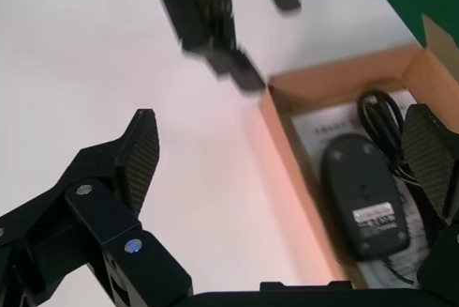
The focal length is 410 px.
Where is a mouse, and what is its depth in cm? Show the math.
Pixel: (361, 193)
Edge pixels: (339, 135), (387, 254)
Span in pixels = sqrt((387 - 339)**2 + (254 - 135)**2) = 128 px
Actual span ~ 11.5 cm
Distance from the camera = focal length * actual span / span in pixels = 410 * 11.5 / 128 = 36.8 cm
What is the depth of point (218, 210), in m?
0.357
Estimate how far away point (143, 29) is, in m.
0.452
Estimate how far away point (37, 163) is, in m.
0.347
